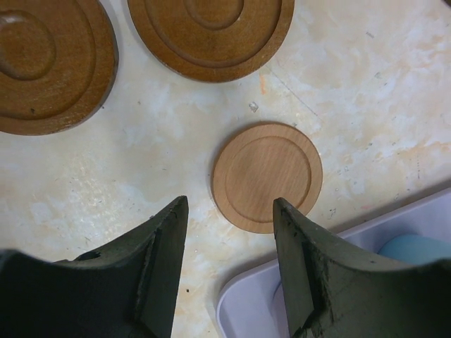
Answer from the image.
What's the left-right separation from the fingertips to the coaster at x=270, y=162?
The TCP must translate sideways to align with the coaster at x=270, y=162, by 30 mm to the right.
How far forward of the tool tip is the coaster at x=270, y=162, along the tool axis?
Looking down the gripper's axis, the fingertips are behind the coaster at x=270, y=162 by 60 mm.
